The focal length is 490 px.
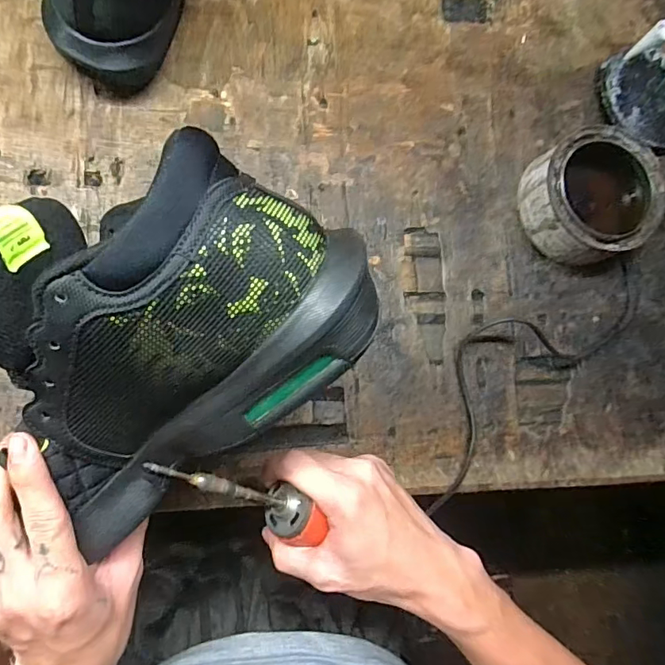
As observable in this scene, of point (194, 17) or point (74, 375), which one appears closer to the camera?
point (74, 375)

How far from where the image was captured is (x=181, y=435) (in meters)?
0.242

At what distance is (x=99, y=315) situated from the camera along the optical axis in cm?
18.4

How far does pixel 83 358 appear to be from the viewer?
19.2cm

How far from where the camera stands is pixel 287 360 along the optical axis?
0.219 m

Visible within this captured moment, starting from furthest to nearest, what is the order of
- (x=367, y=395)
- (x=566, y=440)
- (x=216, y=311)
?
(x=566, y=440), (x=367, y=395), (x=216, y=311)

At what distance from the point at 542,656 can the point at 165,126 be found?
0.458 meters

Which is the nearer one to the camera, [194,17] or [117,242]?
[117,242]

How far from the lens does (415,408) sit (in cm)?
41.1

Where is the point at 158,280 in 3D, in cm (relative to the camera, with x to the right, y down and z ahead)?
(-7.0, -2.0, 18.7)

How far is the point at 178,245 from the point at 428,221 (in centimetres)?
29.2

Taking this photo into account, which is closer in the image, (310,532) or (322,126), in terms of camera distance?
(310,532)

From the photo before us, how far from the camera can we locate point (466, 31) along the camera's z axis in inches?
18.69

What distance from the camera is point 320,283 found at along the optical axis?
0.720 feet

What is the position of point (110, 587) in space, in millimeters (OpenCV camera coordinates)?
(-123, 142, 250)

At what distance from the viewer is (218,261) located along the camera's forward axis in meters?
0.198

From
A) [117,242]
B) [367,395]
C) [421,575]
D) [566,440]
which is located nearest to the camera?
[117,242]

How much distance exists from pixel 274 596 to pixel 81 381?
0.994 ft

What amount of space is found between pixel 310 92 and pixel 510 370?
29.0 cm

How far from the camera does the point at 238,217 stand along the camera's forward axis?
0.204m

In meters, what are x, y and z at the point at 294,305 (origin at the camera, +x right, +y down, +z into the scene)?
(-0.018, -0.012, 0.216)

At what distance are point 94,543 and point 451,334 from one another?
1.026 ft

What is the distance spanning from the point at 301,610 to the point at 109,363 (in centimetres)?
32.3
